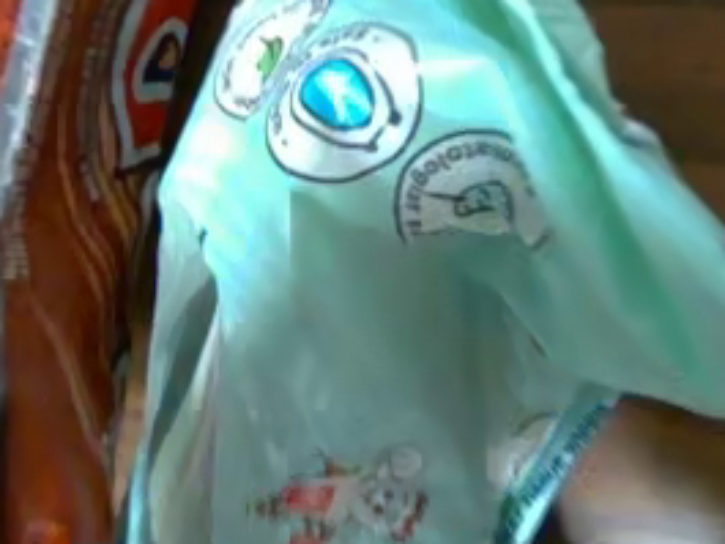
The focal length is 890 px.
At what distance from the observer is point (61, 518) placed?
100 millimetres

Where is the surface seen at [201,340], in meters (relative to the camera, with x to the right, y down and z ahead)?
(-0.016, 0.007, 0.087)

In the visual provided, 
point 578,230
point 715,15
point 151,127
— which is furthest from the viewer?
point 151,127

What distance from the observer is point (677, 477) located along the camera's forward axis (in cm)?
10.1

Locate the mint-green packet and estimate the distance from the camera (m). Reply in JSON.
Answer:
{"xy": [365, 345], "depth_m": 0.080}

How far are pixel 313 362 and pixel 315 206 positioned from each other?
1.4 cm

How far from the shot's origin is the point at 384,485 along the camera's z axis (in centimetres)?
8.2

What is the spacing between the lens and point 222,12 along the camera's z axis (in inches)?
5.13

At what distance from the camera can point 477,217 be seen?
0.254 ft

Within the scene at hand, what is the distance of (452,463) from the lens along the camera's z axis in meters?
0.08

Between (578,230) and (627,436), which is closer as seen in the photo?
(578,230)

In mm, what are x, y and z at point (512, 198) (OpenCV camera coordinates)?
(13, -6, 77)

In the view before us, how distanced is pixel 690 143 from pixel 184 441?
64mm

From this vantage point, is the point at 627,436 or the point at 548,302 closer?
the point at 548,302

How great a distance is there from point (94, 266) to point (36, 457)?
0.078 ft

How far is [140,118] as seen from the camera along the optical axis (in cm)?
11.6

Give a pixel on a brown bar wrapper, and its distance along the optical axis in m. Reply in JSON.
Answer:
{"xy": [39, 209], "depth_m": 0.098}

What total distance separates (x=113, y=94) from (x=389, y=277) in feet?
0.16

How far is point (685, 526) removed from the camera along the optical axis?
101 millimetres
